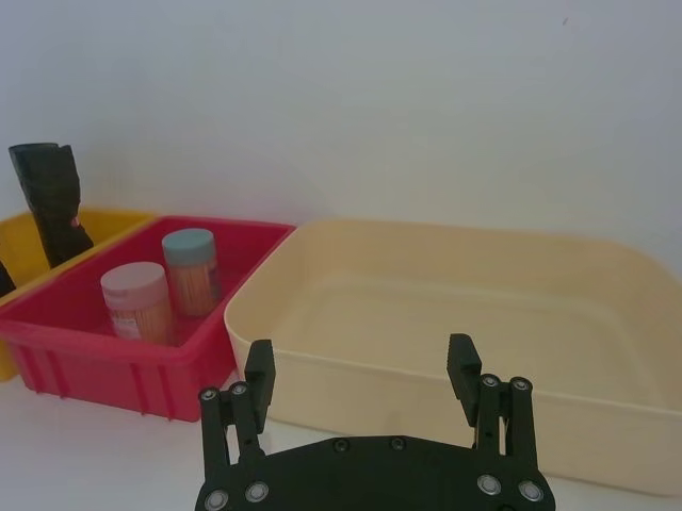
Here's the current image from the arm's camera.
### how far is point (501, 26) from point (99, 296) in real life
46.6 cm

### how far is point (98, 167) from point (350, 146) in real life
33.6 cm

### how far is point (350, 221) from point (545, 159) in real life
21.5 cm

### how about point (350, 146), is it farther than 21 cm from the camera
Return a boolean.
true

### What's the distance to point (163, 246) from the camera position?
40.7 cm

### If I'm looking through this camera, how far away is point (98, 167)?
54.3 cm

